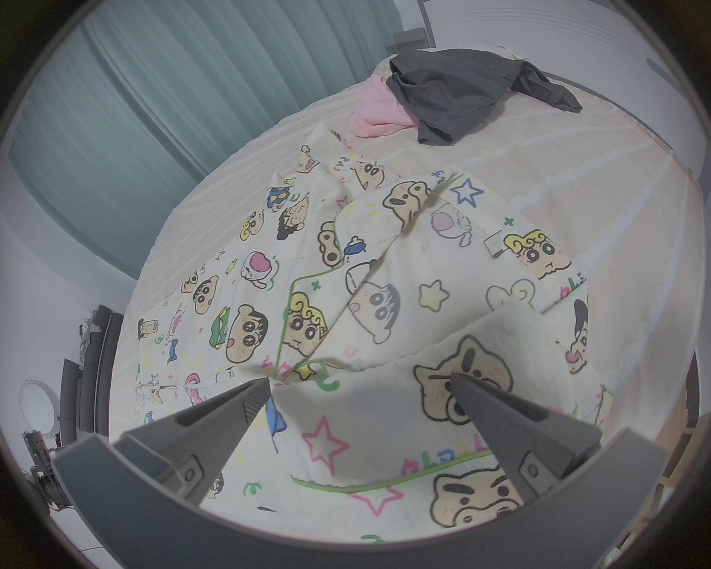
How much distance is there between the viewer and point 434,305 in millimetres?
122

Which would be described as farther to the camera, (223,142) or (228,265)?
(223,142)

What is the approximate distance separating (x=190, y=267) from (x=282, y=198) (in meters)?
0.245

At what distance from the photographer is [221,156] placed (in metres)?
1.015

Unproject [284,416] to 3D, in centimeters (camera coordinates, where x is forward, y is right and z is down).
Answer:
(9.0, -3.9, 7.3)

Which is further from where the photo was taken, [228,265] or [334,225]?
[228,265]

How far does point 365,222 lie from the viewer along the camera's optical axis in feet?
0.515

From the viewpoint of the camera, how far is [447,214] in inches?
5.64

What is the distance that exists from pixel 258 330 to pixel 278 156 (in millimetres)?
453

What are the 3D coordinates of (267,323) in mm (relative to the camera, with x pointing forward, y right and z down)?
(164, -80, 36)

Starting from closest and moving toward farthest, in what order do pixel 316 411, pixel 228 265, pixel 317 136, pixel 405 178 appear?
pixel 316 411, pixel 405 178, pixel 317 136, pixel 228 265

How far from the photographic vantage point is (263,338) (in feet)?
0.516

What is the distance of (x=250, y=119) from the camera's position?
2.969 feet

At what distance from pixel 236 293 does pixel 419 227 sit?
0.191 m

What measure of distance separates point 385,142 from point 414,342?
288 millimetres

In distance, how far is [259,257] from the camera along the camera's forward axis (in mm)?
202

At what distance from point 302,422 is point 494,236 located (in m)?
0.177

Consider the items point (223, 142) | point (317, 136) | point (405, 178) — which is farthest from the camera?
point (223, 142)

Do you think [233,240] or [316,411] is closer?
[316,411]

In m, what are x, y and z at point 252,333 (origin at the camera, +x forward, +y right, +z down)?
(0.160, -0.094, 0.044)

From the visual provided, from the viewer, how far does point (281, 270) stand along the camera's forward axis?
0.189m

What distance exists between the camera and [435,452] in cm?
6.6

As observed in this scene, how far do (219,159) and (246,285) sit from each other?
1.479m
